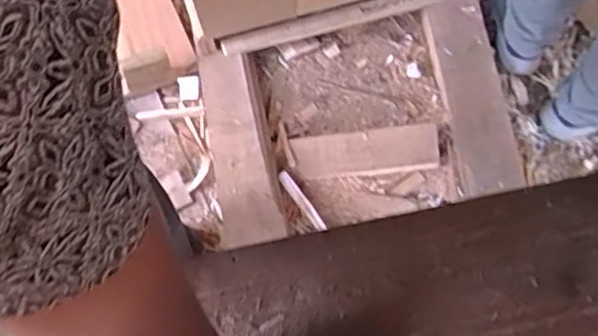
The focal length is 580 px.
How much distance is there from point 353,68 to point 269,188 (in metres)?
0.387

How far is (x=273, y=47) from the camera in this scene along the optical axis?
4.441ft

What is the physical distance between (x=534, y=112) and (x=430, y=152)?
322mm

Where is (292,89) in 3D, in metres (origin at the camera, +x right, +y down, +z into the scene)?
(-0.015, -0.185, 1.372)

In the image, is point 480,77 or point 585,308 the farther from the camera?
point 480,77

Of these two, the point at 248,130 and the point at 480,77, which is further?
the point at 480,77

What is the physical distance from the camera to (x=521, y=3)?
1.391m

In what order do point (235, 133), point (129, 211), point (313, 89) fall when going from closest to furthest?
point (129, 211) → point (235, 133) → point (313, 89)

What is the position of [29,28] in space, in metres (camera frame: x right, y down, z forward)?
(-0.073, -0.038, 0.159)

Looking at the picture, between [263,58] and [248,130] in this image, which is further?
[263,58]

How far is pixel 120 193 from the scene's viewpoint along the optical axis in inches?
8.46

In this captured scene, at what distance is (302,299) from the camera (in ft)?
1.582

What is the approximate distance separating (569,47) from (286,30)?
784 millimetres

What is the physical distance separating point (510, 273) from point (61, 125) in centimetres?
42.5

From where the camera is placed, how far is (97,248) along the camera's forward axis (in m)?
0.217

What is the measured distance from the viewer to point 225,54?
130.8cm

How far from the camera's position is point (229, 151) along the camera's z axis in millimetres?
1226

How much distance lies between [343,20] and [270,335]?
102.6cm

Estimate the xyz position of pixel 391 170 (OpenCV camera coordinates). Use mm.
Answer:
(205, 5, 1291)

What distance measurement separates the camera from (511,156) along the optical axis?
1334mm

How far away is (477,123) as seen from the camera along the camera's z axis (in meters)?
1.353

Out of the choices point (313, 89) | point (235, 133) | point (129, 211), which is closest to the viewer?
point (129, 211)
